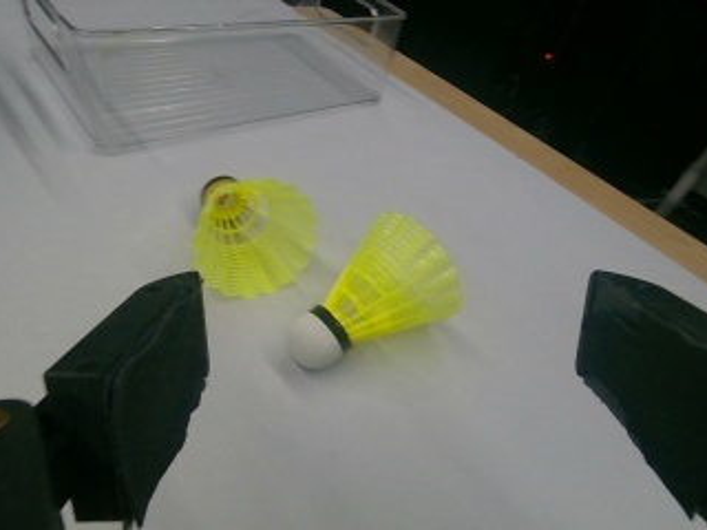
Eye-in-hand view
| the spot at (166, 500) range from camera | 18 cm |
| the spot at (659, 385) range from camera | 7 cm |
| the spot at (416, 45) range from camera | 153 cm |
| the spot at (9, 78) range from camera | 35 cm |
